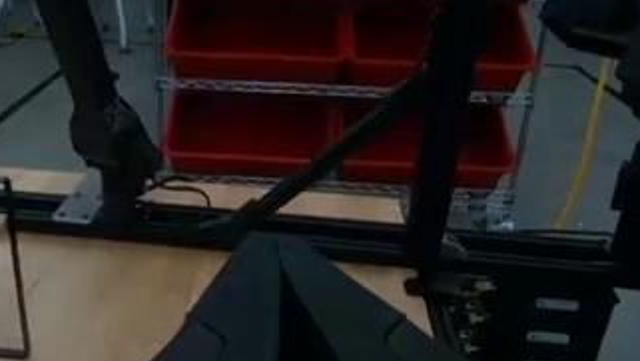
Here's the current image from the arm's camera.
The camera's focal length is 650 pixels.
[INFO] pixel (318, 220) z distance from camera (millimeters): 823
[INFO] pixel (116, 158) z distance from camera (millimeters): 705
[INFO] pixel (42, 68) z distance from camera (millimeters): 3971
[INFO] pixel (146, 212) z distance from camera (millimeters): 796
